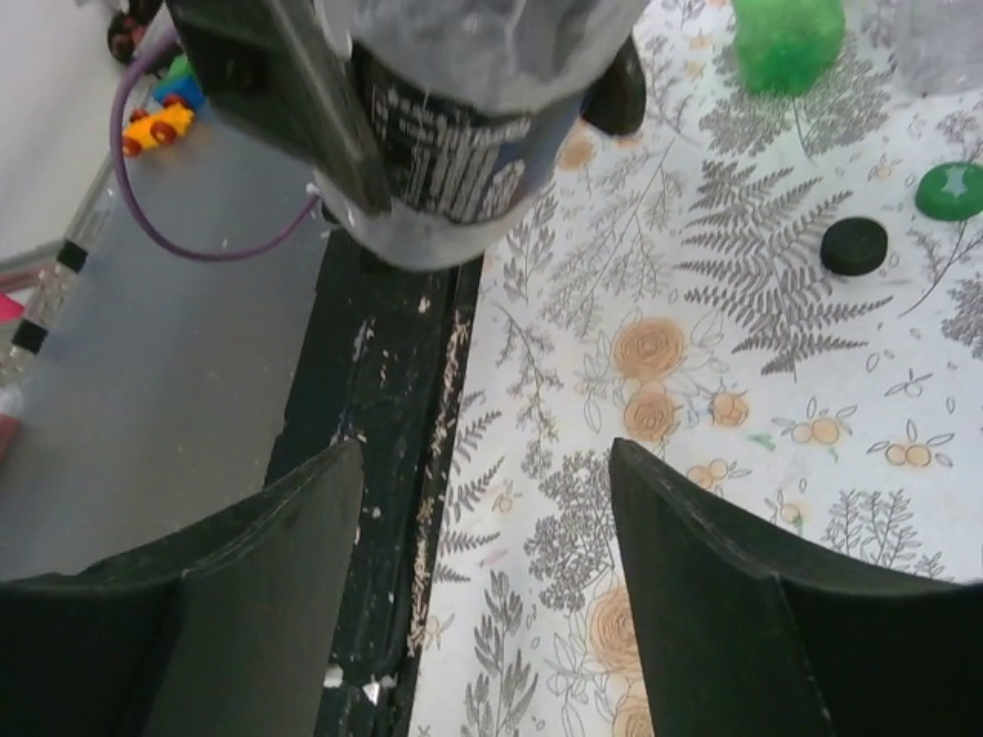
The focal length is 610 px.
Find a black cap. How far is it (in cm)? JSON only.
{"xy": [856, 244], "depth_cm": 30.1}
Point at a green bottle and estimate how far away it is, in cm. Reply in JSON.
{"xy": [787, 37], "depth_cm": 34.4}
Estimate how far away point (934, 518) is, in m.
0.244
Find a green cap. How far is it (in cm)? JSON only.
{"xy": [953, 188], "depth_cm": 29.2}
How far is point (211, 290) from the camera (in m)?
0.549
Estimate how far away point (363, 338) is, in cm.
43.5
